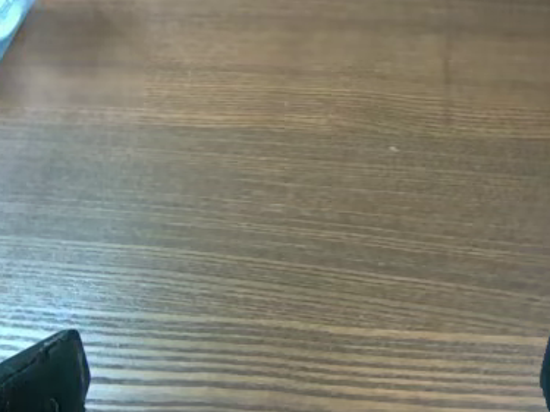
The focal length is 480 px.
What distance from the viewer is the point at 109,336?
22.3cm

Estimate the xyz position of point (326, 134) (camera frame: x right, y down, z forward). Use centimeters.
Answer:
(3.1, -4.3, 27.9)

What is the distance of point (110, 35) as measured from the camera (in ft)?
1.163

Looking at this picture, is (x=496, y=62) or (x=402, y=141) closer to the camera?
(x=402, y=141)

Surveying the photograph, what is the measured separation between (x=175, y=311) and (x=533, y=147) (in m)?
0.213

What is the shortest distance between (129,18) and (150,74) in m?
0.072

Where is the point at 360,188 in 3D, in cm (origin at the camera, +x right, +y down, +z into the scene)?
(4.7, -1.0, 25.5)

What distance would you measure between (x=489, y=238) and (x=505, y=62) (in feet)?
0.471

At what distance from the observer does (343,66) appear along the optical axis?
31.3 centimetres

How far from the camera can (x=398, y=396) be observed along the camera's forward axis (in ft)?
0.637

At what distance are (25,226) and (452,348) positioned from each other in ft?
0.723

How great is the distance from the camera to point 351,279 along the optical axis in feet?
0.740

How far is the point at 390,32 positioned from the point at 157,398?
0.272 meters

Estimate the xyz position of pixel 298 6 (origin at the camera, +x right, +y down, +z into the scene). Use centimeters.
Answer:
(1.9, -15.3, 35.7)

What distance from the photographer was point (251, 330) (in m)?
0.217

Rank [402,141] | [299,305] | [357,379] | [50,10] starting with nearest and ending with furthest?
[357,379] → [299,305] → [402,141] → [50,10]

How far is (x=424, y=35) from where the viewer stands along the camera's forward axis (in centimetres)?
32.5

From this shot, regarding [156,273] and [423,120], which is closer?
[156,273]

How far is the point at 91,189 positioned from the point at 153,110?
0.211 feet

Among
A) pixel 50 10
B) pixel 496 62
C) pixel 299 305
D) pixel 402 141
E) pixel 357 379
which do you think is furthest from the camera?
pixel 50 10

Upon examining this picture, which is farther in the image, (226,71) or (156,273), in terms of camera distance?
(226,71)

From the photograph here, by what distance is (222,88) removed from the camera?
0.311 meters

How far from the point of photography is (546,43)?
1.016 ft
